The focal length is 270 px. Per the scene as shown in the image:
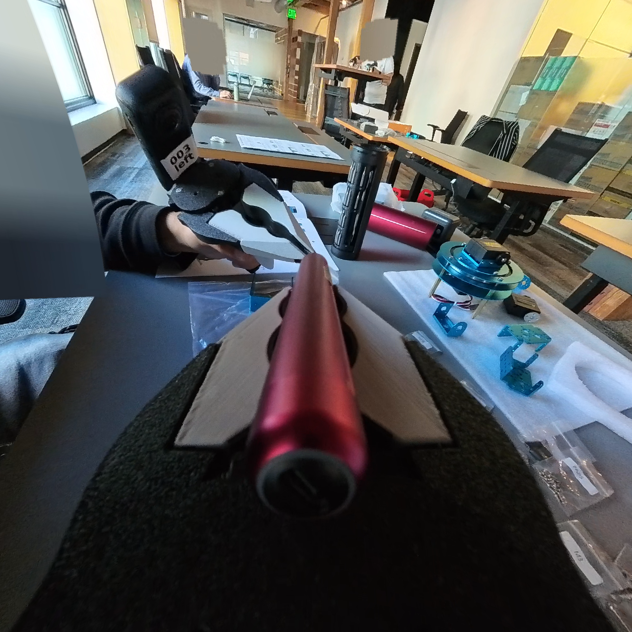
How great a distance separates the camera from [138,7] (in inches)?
137.30

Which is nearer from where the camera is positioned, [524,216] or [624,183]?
[524,216]

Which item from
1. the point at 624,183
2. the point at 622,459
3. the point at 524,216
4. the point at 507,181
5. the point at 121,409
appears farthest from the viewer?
the point at 624,183

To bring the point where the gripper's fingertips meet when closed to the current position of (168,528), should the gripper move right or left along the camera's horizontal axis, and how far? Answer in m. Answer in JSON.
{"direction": "left", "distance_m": 0.025}

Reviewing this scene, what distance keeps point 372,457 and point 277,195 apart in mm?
245

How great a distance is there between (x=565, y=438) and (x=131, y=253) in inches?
21.83

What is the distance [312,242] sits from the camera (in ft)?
1.735

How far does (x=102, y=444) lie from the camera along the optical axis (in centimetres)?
21.3

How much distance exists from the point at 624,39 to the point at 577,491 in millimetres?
5181

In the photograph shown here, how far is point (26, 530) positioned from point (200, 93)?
14.207 ft

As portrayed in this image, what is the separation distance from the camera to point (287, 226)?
9.30 inches

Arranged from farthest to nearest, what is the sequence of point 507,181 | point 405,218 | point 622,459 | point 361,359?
point 507,181 → point 405,218 → point 622,459 → point 361,359

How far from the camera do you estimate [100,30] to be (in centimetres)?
309.1

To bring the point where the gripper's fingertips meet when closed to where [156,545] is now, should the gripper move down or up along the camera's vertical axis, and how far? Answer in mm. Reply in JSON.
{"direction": "down", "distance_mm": 53}

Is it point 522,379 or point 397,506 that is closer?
point 397,506

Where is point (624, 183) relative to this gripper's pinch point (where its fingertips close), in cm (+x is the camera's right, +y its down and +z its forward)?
(340.0, -143.9, 276.6)

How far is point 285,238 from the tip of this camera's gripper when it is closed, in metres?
0.110

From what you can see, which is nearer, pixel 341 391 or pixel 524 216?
pixel 341 391

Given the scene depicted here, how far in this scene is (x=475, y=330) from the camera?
39.3 centimetres

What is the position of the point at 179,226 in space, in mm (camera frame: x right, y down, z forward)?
(-167, -110, 325)

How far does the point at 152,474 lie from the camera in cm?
5.7

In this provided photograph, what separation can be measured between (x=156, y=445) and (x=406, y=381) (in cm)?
6.7

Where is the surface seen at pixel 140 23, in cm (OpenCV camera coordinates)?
(-233.0, -389.2, 352.5)

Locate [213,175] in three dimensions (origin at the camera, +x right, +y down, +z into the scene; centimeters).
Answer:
(-10.2, -13.9, 26.3)

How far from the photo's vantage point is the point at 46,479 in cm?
19.1

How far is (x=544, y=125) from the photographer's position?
3.630 m

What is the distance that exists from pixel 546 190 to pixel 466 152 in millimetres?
860
